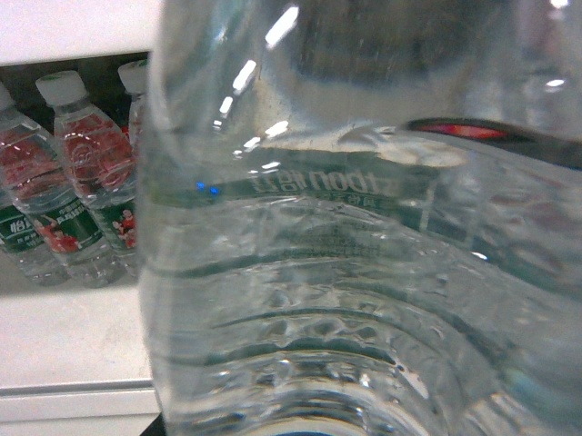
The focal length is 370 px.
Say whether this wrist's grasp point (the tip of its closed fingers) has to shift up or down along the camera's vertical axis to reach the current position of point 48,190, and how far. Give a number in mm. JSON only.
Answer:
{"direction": "up", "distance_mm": 57}

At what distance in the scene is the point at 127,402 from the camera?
330mm

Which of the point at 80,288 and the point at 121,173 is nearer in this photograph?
the point at 121,173

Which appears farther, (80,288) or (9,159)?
(80,288)

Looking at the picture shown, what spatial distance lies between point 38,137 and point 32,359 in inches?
8.54

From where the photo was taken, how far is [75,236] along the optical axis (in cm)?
36.9

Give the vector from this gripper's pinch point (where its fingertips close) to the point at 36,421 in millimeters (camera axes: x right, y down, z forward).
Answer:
(-256, 161, 242)

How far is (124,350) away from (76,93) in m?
0.238

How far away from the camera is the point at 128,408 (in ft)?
1.090

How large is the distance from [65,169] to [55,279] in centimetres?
17.0

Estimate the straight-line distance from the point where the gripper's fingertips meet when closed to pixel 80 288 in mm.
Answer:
420

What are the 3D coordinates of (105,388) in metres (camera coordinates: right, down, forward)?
(-0.176, 0.149, 0.332)

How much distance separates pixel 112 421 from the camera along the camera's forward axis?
339mm

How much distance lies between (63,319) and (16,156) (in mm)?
179

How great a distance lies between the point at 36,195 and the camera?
1.089ft

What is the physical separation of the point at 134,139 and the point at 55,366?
23.2 centimetres

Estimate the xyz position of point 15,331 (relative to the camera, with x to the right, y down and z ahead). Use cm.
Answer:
(-30.1, 11.2, 38.6)

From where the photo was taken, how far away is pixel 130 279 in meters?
0.425

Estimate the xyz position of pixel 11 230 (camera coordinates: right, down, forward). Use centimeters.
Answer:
(-29.5, 0.3, 37.2)

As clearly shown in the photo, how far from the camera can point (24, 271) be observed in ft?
1.355

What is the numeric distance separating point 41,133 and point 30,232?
11.9 centimetres

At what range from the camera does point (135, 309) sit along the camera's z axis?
392 mm

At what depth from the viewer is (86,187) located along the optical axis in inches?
12.80
